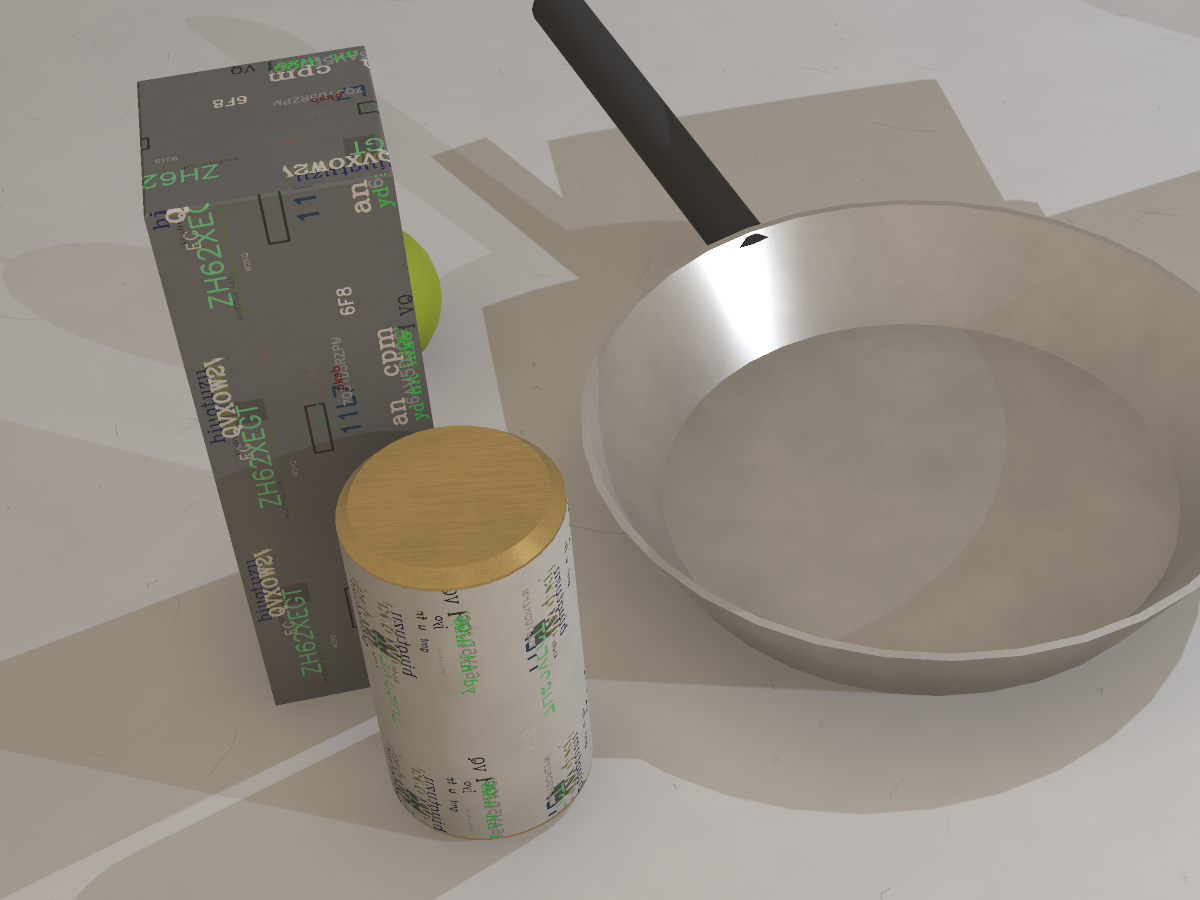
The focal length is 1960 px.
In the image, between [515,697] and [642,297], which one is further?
[642,297]

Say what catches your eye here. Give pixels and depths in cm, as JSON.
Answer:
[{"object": "can", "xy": [470, 627], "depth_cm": 54.3}]

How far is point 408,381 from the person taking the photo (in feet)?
1.89

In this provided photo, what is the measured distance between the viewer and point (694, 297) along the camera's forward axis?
75.3cm

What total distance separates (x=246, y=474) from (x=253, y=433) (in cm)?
1.6

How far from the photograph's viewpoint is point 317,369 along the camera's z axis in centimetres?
56.7

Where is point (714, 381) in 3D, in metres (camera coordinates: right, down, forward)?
(0.044, -0.027, 0.759)

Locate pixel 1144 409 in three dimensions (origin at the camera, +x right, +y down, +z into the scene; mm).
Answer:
(203, -15, 731)

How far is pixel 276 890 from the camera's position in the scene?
60.5 centimetres

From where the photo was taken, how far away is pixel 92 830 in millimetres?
626

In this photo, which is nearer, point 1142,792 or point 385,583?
point 385,583

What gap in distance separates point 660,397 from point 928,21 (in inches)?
12.58

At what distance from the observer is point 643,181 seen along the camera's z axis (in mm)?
871

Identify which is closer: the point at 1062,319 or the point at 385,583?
the point at 385,583

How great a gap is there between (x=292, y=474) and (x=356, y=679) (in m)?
0.10

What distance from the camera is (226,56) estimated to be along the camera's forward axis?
97.2 cm

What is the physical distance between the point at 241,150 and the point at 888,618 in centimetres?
27.2

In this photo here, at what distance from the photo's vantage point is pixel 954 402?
0.74 m
